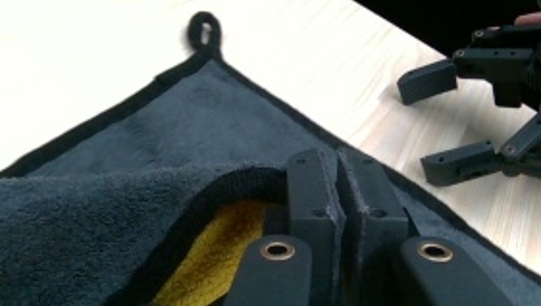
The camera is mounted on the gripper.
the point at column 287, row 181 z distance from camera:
9.3 centimeters.
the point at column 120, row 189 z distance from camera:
9.9 centimeters.
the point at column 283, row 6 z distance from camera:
35.3 centimeters.
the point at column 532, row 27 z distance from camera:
26.3 centimeters.
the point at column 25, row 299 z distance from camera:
9.1 centimeters.
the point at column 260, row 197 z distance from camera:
12.0 centimeters.
